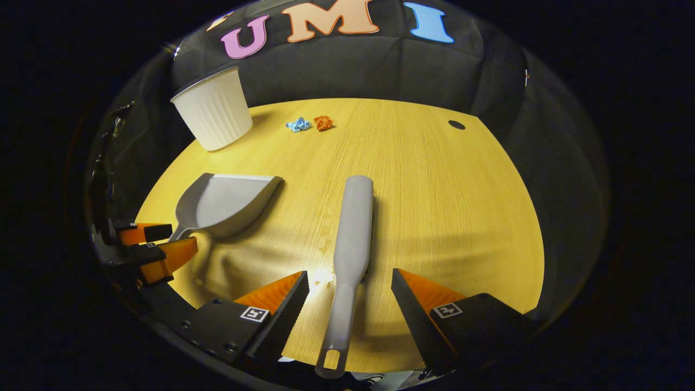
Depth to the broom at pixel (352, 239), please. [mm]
Approximately 171 millimeters.
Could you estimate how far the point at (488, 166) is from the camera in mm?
Estimated at 297 millimeters.
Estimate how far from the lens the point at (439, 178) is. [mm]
280 millimeters or so.
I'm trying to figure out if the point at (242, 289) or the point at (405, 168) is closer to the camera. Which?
Going with the point at (242, 289).
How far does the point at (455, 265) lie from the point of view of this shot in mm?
About 186 millimeters from the camera.
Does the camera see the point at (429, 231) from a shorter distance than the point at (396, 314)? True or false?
False
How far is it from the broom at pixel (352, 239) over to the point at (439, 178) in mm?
Estimated: 212 millimeters.
